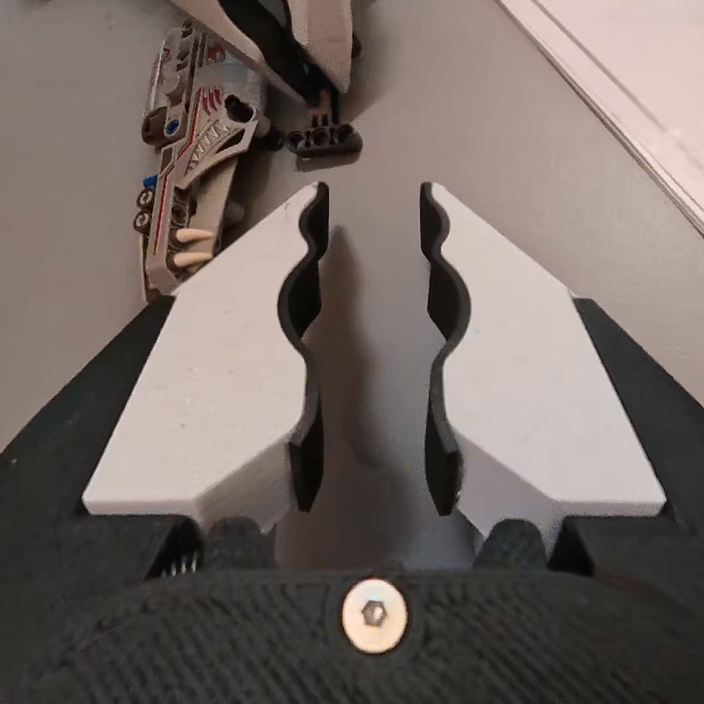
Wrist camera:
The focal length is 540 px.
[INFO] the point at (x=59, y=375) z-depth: 20.8 cm.
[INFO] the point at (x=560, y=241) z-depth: 13.8 cm.
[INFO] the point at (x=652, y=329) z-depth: 12.8 cm.
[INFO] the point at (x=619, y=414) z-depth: 7.5 cm.
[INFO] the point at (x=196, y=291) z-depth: 9.5 cm.
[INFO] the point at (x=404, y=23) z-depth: 16.2 cm.
